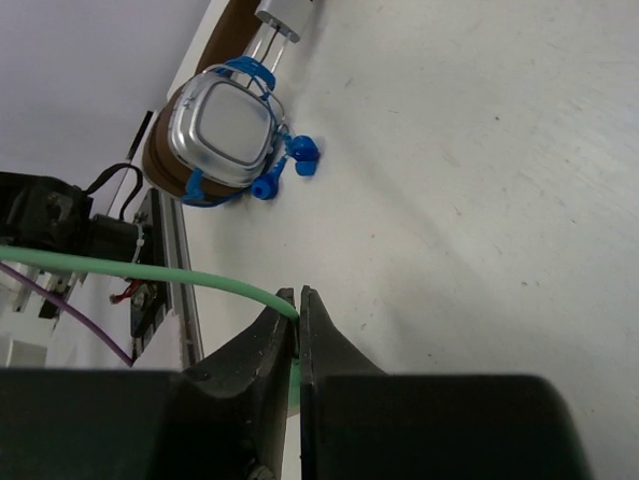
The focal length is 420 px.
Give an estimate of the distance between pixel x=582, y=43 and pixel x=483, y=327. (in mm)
101
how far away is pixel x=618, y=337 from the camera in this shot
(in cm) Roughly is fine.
11
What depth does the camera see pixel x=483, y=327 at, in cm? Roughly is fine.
14
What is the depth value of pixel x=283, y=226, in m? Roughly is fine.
0.26
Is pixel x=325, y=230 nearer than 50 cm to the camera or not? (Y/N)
Y
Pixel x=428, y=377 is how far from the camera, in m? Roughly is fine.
0.04
